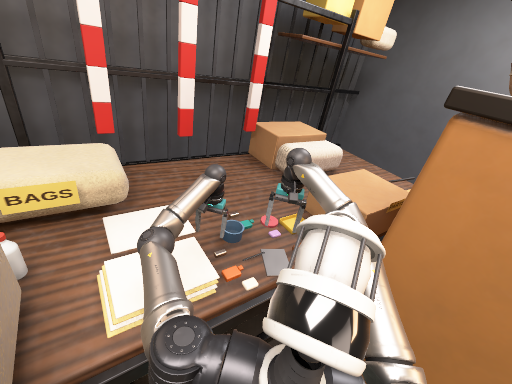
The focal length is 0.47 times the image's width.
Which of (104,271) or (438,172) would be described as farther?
(104,271)

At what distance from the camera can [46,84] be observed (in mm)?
1913

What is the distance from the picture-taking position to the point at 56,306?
0.801 meters

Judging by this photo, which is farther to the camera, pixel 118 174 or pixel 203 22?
pixel 203 22

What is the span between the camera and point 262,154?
2.041 m

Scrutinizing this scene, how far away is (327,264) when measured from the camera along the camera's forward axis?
0.328 meters

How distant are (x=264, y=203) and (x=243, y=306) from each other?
69.2cm

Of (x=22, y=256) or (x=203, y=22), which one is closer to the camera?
(x=22, y=256)

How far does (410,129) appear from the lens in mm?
3540

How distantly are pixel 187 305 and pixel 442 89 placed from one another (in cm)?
397.8

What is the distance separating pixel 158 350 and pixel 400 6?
15.120 ft

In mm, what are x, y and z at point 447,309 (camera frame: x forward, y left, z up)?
(790, -607, -373)

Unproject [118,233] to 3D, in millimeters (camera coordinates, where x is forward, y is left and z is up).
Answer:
(1109, 612, -185)

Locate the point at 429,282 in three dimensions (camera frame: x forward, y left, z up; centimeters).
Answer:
(82.0, -57.2, -29.8)

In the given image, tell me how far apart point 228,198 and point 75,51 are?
181.7cm

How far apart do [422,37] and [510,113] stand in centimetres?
358.3

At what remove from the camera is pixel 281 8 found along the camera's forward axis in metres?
2.777

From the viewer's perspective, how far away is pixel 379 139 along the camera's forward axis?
3.927 metres

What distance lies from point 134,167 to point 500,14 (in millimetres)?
3946

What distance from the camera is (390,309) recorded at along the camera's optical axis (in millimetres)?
449

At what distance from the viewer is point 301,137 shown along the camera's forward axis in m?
1.988

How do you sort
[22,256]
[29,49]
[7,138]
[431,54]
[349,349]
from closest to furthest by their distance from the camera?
[349,349], [22,256], [29,49], [7,138], [431,54]

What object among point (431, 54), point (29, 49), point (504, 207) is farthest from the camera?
point (431, 54)
